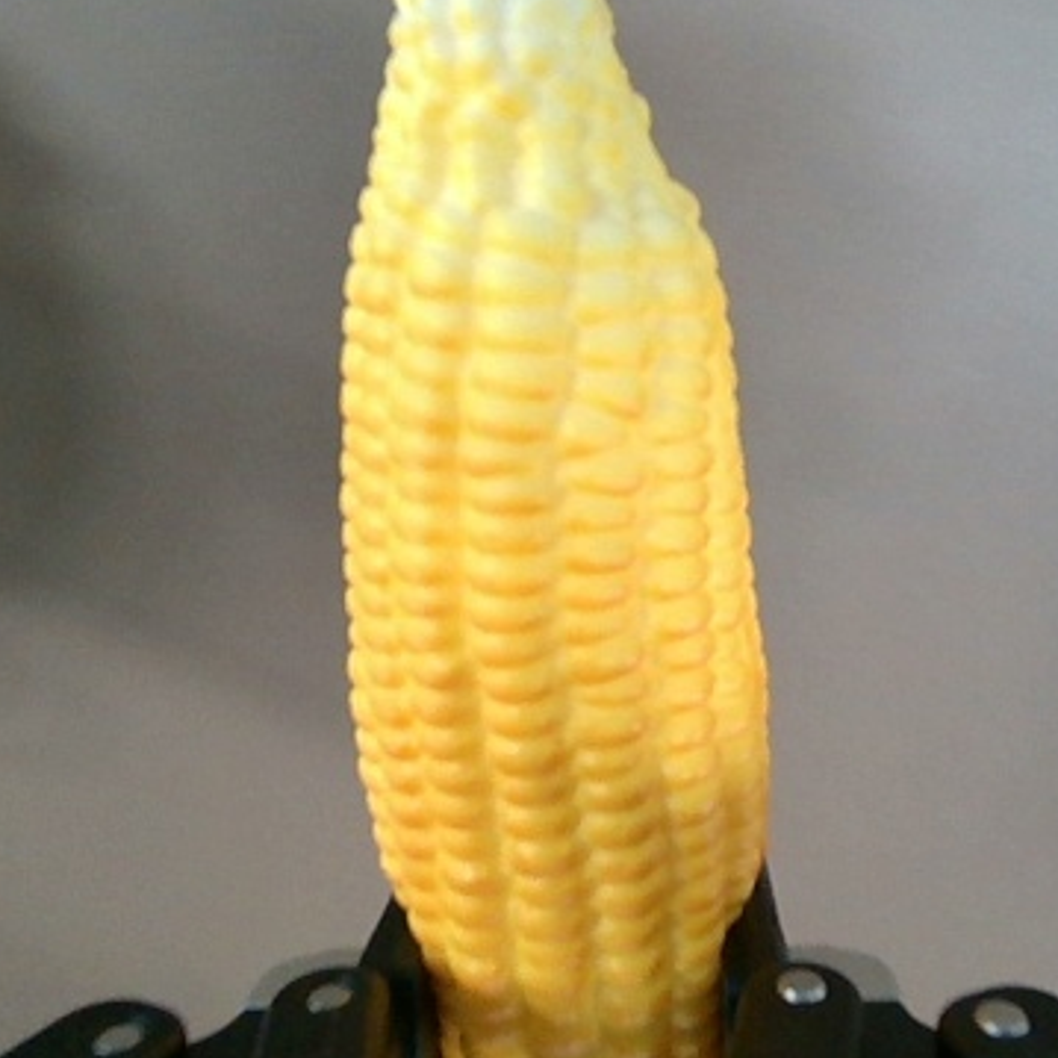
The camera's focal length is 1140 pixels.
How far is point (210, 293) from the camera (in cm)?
36.6
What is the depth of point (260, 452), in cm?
38.2
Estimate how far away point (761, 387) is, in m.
0.353
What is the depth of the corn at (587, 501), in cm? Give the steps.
Physical size ≈ 4.0 cm
Opposite edges: (343, 513), (743, 494)
Apparent size = √((743 − 343)² + (513 − 494)²) = 400 px
Distance = focal length × physical size ÷ apparent size = 1140 × 4.0 ÷ 400 = 11.4 cm
